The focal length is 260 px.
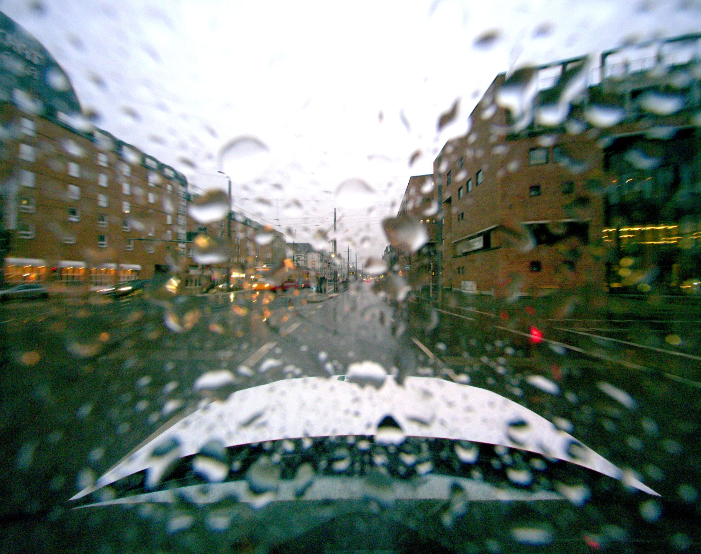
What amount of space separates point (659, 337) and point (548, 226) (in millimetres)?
11214

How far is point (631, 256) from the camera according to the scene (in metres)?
20.8

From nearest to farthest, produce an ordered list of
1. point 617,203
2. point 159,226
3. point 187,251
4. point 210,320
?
point 210,320, point 617,203, point 159,226, point 187,251

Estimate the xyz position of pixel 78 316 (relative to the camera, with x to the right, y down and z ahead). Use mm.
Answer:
(-11283, 1658, 10671)

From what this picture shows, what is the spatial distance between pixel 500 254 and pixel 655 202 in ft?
36.0

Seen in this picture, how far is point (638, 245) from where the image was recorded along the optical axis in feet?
67.4

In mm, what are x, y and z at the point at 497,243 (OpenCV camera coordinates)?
(13655, -3069, 25195)

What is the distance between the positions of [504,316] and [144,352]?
83.5 feet

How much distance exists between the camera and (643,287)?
66.7 ft

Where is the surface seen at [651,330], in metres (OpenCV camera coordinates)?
(22.51, 4.11, 19.92)

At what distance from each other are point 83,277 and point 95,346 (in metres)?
40.4

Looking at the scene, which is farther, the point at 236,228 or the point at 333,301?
the point at 236,228

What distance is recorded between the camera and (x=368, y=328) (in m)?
8.04

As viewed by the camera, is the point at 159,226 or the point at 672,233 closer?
the point at 672,233

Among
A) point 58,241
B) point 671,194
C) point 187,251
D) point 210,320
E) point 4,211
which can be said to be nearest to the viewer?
point 210,320

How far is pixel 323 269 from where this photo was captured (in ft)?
58.7

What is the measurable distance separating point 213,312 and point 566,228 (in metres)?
29.3

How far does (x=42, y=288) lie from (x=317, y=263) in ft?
87.7

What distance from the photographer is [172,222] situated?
4829 cm

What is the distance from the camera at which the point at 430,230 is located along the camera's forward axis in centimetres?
4967

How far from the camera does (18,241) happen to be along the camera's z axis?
27341mm

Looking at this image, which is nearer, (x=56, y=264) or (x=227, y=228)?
(x=56, y=264)

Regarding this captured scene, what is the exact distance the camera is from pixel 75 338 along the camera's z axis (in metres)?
6.65
